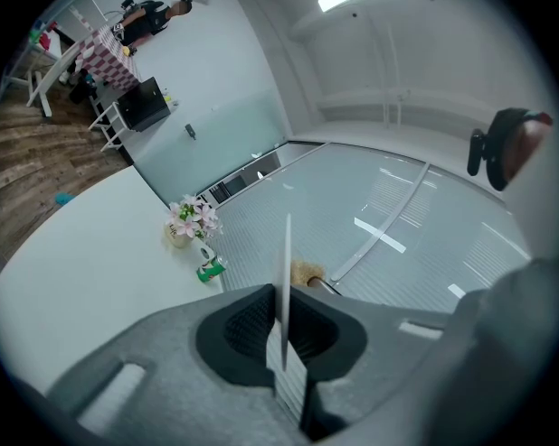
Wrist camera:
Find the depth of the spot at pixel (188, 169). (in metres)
roughly 1.666 metres

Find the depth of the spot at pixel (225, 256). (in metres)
roughly 0.789 metres

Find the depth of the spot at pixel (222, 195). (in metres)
roughly 2.188 metres

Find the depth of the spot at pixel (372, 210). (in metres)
roughly 0.647 metres

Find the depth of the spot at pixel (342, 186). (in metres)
roughly 0.863 metres

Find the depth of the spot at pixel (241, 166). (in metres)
roughly 2.037 metres

